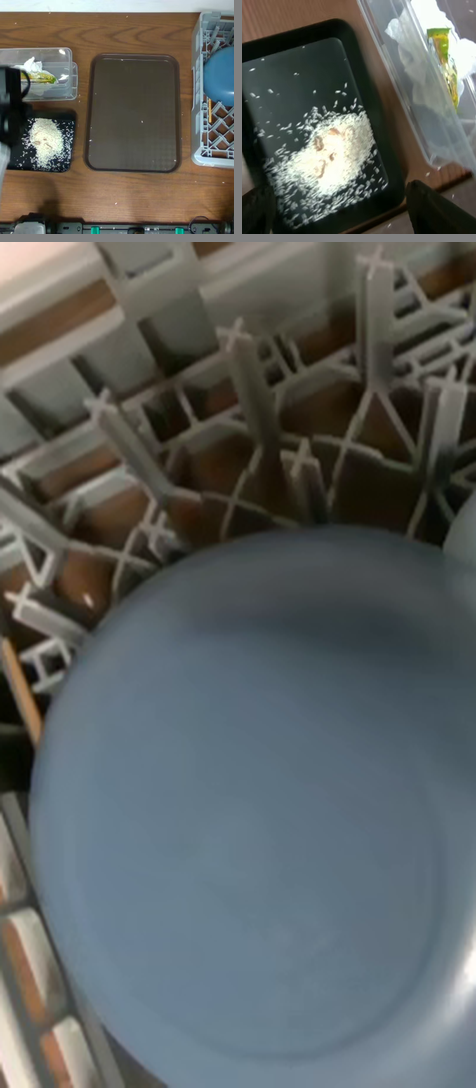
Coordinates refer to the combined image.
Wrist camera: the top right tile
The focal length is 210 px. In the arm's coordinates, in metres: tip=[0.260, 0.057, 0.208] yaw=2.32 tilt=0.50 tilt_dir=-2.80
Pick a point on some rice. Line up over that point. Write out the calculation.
Rice: pixel (332, 153)
Where the gripper would land: (307, 141)
Error right in the picture ≈ 0.035 m
Error up in the picture ≈ -0.016 m
Picture right, in the arm's axes = (cos(yaw), sin(yaw)) = (cos(2.32), sin(2.32)) = (-0.681, 0.732)
Picture up, in the arm's axes = (-sin(yaw), cos(yaw)) = (-0.732, -0.681)
Move = error right × picture right + error up × picture up = 0.035 × (-0.681, 0.732) + (-0.016) × (-0.732, -0.681) = (-0.012, 0.037) m
Target = tip + move = (0.260, 0.057) + (-0.012, 0.037) = (0.248, 0.094) m
Length of the move = √((-0.012)² + 0.037²) = 0.039 m
Already lined up (within 0.02 m)? 0.039 ≥ 0.02, so no
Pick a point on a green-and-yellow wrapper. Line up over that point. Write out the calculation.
Green-and-yellow wrapper: pixel (443, 58)
Where the gripper would land: (307, 141)
Error right in the picture ≈ 0.206 m
Error up in the picture ≈ 0.127 m
Picture right, in the arm's axes = (cos(yaw), sin(yaw)) = (cos(2.32), sin(2.32)) = (-0.681, 0.732)
Picture up, in the arm's axes = (-sin(yaw), cos(yaw)) = (-0.732, -0.681)
Move = error right × picture right + error up × picture up = 0.206 × (-0.681, 0.732) + 0.127 × (-0.732, -0.681) = (-0.233, 0.064) m
Target = tip + move = (0.260, 0.057) + (-0.233, 0.064) = (0.027, 0.121) m
Length of the move = √((-0.233)² + 0.064²) = 0.242 m
Already lined up (within 0.02 m)? 0.242 ≥ 0.02, so no
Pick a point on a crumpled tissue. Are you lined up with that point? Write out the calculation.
Crumpled tissue: pixel (415, 71)
Where the gripper would land: (307, 141)
Error right in the picture ≈ 0.139 m
Error up in the picture ≈ 0.097 m
Picture right, in the arm's axes = (cos(yaw), sin(yaw)) = (cos(2.32), sin(2.32)) = (-0.681, 0.732)
Picture up, in the arm's axes = (-sin(yaw), cos(yaw)) = (-0.732, -0.681)
Move = error right × picture right + error up × picture up = 0.139 × (-0.681, 0.732) + 0.097 × (-0.732, -0.681) = (-0.166, 0.036) m
Target = tip + move = (0.260, 0.057) + (-0.166, 0.036) = (0.094, 0.093) m
Length of the move = √((-0.166)² + 0.036²) = 0.170 m
Lined up (within 0.02 m)? 0.170 ≥ 0.02, so no
